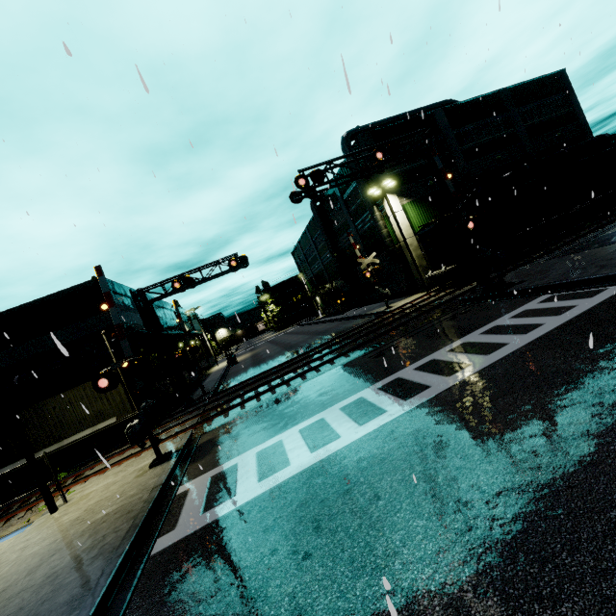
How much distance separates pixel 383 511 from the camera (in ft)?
15.4

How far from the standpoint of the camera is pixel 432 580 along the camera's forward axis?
3.41 m

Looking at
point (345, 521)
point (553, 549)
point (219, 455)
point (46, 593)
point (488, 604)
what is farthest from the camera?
point (219, 455)

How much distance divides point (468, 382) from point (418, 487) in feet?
12.1

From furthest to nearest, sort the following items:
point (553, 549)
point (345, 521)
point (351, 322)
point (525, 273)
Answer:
point (351, 322) → point (525, 273) → point (345, 521) → point (553, 549)

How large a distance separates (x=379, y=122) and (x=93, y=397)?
3089 centimetres

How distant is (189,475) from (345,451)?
18.3 feet

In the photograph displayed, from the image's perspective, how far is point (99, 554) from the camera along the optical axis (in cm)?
657

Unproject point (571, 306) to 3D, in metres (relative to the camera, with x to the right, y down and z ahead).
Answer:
(8.26, -0.05, 9.66)

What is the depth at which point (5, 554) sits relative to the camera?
29.2 feet

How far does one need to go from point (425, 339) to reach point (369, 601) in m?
10.8

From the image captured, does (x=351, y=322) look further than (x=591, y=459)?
Yes

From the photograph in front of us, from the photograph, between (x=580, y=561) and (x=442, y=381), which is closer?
(x=580, y=561)

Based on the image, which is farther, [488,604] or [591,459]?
[591,459]

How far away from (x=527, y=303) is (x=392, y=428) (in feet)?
28.5

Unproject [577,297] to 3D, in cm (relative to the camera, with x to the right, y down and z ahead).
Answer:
(890, -33, 1020)

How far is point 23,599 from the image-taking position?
242 inches

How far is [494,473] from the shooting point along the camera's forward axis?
14.8 ft

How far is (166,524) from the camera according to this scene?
7.21 m

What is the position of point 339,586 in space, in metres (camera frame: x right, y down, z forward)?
(0.39, 3.46, 3.82)

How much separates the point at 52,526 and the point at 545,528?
42.3 ft

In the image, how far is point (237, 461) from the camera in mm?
9023

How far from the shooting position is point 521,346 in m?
8.40
